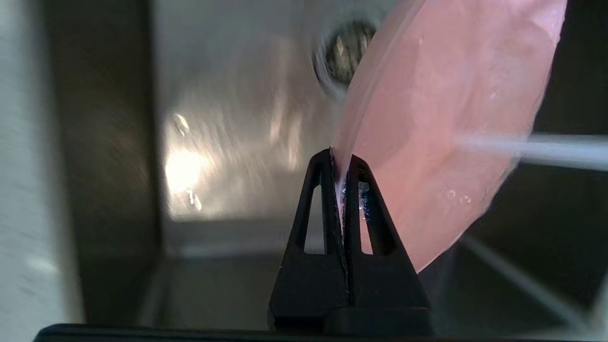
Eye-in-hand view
Checking: how far is the spot at column 282, row 85 from my camera right now? In cm, please.
Around 37.5 cm.
What's the distance to the spot at column 156, row 242 from the camera position? In cm, please.
Around 37.3 cm.
which of the spot at column 69, row 156 and the spot at column 485, row 225 does the camera see from farther away
The spot at column 485, row 225.
